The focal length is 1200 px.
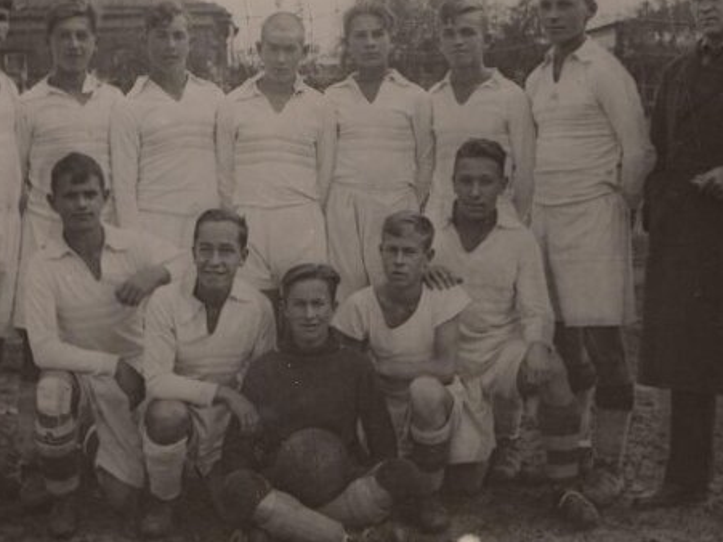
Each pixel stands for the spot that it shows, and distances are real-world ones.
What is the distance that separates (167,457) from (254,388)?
1.08 ft

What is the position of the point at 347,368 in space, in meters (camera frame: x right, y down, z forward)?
(-0.04, 0.29, 3.59)

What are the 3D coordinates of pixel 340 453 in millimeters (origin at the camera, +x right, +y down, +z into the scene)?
(-62, 535, 3536)

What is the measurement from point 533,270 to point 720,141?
700mm

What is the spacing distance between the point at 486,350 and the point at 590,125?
81 cm

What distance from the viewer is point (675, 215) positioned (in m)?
3.84

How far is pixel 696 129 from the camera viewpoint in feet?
12.4

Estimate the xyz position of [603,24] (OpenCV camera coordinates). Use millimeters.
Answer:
(823, -838, 4130)

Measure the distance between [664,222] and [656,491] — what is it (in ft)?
2.94

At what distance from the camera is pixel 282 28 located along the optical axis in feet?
12.9

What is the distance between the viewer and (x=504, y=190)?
4.04 meters

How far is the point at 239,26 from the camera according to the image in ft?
13.4

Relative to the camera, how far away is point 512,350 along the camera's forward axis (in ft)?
12.9

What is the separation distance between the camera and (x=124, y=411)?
3.75 m

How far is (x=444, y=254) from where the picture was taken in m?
4.01

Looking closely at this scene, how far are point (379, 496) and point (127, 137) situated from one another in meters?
1.47

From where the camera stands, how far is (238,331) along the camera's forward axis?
3.72 meters

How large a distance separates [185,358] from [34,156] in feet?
2.82
